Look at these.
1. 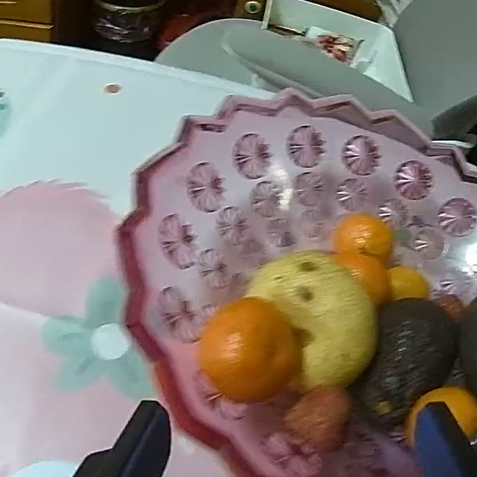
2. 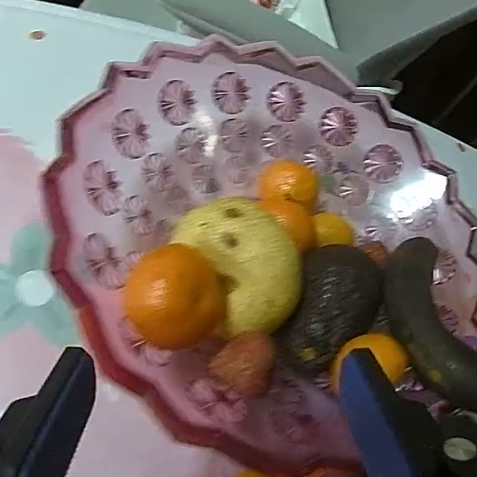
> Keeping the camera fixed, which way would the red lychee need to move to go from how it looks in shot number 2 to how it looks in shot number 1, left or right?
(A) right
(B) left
(A)
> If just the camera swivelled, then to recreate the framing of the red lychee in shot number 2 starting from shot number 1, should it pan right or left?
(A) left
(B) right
(B)
